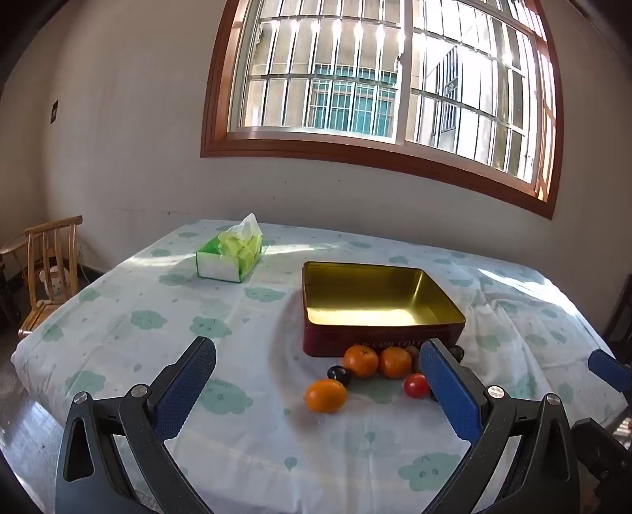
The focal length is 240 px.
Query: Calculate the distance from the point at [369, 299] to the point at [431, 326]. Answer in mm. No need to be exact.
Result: 151
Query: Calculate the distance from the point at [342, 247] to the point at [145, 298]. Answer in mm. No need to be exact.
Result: 485
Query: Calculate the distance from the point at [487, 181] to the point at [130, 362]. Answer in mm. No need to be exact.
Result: 1088
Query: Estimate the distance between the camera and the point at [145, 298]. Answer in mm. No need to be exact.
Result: 340
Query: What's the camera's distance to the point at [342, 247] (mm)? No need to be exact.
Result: 644
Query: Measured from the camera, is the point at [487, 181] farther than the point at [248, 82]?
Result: No
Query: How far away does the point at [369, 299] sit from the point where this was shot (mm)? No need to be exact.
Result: 427
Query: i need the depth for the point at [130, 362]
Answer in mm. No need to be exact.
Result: 221
